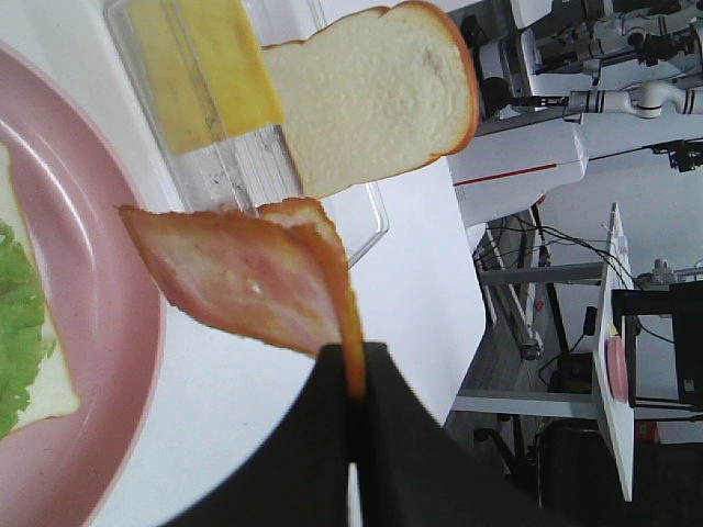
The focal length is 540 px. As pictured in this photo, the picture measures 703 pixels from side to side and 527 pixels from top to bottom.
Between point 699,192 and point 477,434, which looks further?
point 699,192

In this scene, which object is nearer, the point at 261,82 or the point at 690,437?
the point at 261,82

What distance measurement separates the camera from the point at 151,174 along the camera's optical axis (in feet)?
0.936

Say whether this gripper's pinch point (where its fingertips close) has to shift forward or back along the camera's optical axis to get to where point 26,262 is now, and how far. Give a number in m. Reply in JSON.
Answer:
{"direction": "forward", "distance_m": 0.075}

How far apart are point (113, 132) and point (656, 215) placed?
11.614ft

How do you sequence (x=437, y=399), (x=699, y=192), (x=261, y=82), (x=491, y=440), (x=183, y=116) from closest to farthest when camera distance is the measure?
(x=261, y=82) → (x=183, y=116) → (x=437, y=399) → (x=491, y=440) → (x=699, y=192)

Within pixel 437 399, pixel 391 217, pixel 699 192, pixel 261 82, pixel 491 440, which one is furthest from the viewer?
pixel 699 192

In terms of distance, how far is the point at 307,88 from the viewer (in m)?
0.350

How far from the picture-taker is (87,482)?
0.693ft

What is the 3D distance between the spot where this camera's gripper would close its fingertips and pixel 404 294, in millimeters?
401

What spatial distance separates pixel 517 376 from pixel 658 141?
2125 mm

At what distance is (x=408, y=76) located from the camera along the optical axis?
325 millimetres

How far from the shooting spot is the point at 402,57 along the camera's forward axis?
322 millimetres

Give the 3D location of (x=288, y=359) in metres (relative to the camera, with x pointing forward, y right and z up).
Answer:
(0.360, -0.041, -0.080)

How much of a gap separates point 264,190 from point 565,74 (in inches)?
86.50

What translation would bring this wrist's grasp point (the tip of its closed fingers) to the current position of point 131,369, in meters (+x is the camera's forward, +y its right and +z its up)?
(0.114, -0.094, -0.024)

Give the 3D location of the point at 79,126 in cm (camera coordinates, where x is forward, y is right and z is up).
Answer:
(21.9, -10.8, 4.5)

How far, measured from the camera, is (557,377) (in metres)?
3.707

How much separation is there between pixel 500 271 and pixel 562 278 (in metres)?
0.299

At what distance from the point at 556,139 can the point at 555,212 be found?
2.026 meters

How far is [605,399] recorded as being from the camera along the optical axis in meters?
1.558

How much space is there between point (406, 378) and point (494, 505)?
1.478 feet

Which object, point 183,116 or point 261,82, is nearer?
point 261,82

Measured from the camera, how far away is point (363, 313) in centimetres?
44.8

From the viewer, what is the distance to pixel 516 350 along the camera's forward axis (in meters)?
3.240

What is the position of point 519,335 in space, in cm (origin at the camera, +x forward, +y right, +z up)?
(329.1, 102.4, -58.1)

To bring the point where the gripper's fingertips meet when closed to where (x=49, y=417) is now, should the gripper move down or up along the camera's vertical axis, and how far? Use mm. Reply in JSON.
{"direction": "down", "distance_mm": 35}
